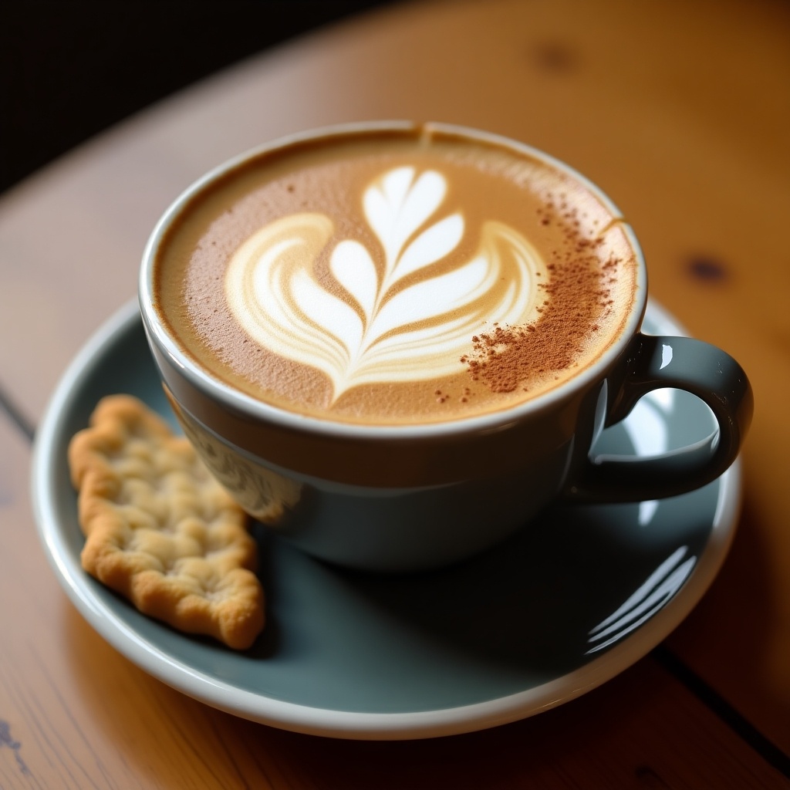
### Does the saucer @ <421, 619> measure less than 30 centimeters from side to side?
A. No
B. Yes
B.

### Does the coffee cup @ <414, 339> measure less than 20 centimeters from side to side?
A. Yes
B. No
A.

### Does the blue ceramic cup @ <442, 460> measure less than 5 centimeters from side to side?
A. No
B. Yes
A.

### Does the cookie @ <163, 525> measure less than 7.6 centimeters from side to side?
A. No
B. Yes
B.

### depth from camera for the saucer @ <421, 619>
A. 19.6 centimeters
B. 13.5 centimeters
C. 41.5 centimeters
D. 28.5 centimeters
D.

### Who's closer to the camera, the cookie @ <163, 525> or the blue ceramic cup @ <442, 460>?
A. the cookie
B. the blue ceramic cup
B.

